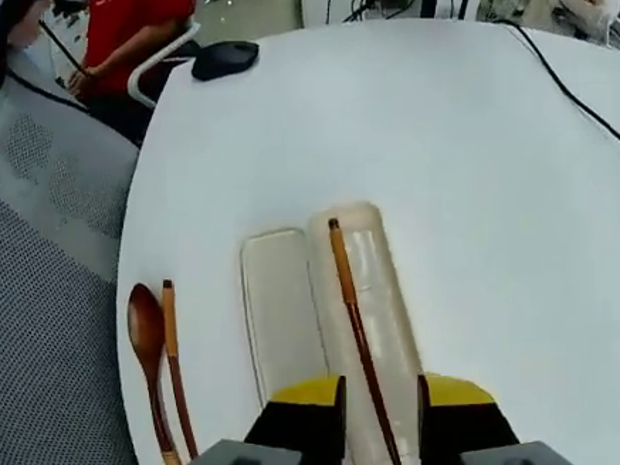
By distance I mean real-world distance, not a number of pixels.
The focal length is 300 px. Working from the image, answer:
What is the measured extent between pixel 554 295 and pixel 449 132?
0.578 feet

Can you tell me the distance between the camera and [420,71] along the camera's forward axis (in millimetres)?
301

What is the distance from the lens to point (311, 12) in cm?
170.9

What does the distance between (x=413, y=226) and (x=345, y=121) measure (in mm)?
128

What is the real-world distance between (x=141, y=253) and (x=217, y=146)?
0.419 feet

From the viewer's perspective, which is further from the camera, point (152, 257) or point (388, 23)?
point (388, 23)

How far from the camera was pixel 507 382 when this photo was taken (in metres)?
0.151

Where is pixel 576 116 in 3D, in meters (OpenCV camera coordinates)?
(0.321, -0.154, 0.244)

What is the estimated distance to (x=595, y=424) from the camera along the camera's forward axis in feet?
0.367

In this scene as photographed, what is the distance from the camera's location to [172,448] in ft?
0.544

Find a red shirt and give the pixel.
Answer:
[141, 3]

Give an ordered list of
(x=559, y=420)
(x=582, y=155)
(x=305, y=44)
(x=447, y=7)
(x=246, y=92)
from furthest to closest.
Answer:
1. (x=447, y=7)
2. (x=305, y=44)
3. (x=246, y=92)
4. (x=582, y=155)
5. (x=559, y=420)

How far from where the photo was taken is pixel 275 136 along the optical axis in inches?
11.04

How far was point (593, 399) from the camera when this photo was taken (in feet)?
0.402

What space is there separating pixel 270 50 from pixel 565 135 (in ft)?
1.305

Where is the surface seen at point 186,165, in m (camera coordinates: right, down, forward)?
(-0.130, -0.068, 0.287)

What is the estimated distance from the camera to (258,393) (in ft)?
0.596

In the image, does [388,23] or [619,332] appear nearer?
[619,332]
